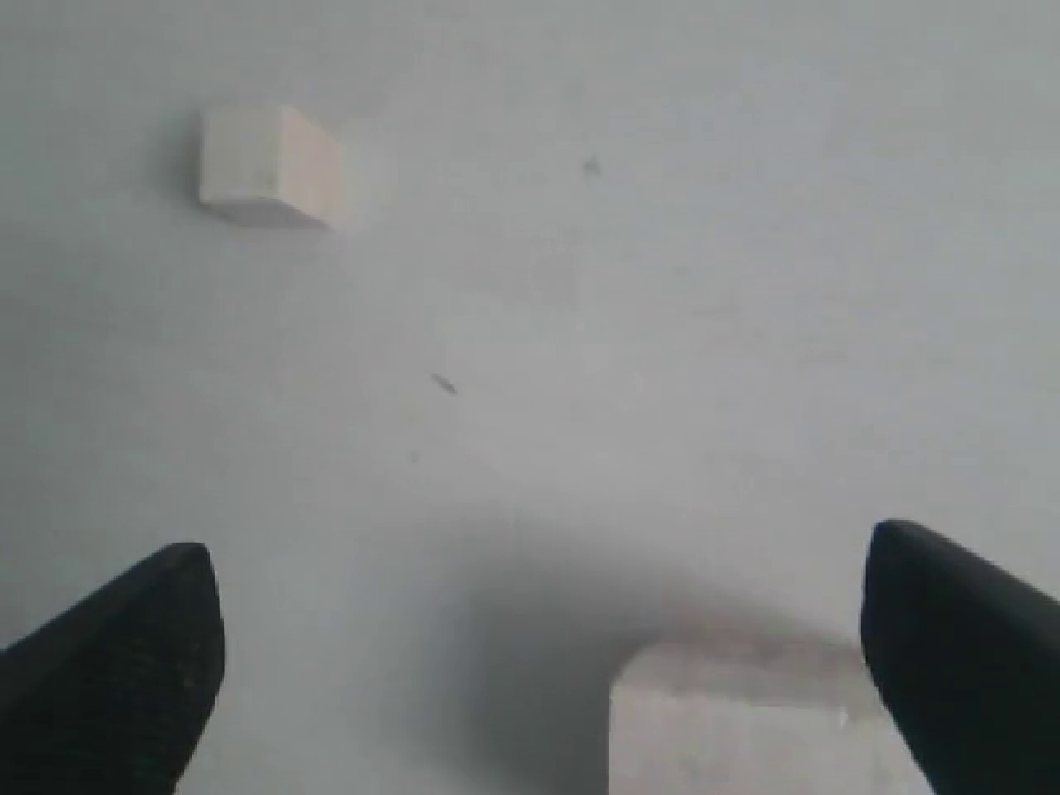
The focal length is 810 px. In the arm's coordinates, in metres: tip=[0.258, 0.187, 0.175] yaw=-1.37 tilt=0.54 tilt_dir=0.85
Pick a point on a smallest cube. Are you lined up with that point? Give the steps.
Smallest cube: at (270, 164)
Where the gripper would land: (704, 492)
Error right in the image ~ -0.176 m
Error up in the image ~ 0.132 m
Image right, in the arm's axes = (cos(yaw), sin(yaw)) = (cos(-1.37), sin(-1.37)) = (0.199, -0.980)
Image up, in the arm's axes = (-sin(yaw), cos(yaw)) = (0.980, 0.199)
Move = error right * image right + error up * image up = -0.176 * (0.199, -0.980) + 0.132 * (0.980, 0.199) = (0.094, 0.199) m
Target = tip + move = (0.258, 0.187) + (0.094, 0.199) = (0.352, 0.386) m
Length of the move = sqrt(0.094**2 + 0.199**2) = 0.220 m
Lined up (within 0.02 m)? 0.220 >= 0.02, so no
